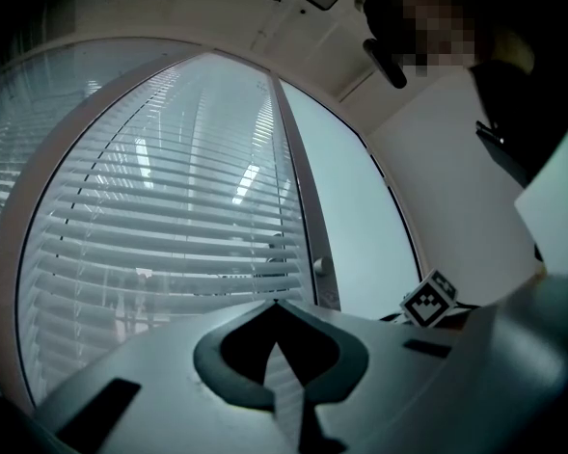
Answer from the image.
<question>Along the viewing direction, how far away is the spot at pixel x=309, y=290?</question>
<answer>20.7cm.</answer>
<question>What's the range from the camera to the slatted blinds at x=162, y=223?</question>
<answer>13.6cm.</answer>
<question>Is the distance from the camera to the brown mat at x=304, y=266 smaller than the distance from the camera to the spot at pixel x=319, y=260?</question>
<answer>Not in the image.</answer>
